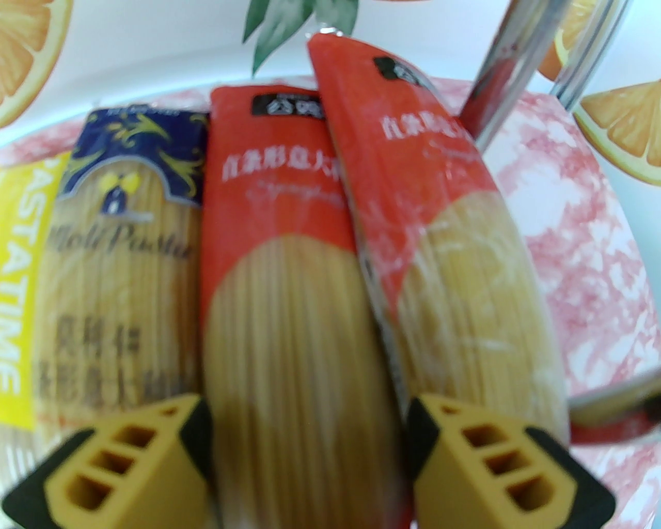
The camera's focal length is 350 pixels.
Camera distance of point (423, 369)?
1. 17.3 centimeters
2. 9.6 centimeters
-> 2. 9.6 centimeters
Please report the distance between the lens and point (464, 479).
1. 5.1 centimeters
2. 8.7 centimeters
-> 1. 5.1 centimeters
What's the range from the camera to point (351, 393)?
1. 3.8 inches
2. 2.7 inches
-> 1. 3.8 inches
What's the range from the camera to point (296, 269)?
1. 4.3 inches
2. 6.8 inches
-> 1. 4.3 inches
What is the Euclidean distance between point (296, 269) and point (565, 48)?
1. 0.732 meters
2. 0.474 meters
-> 2. 0.474 meters
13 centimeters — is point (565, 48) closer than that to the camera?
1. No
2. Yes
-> 1. No
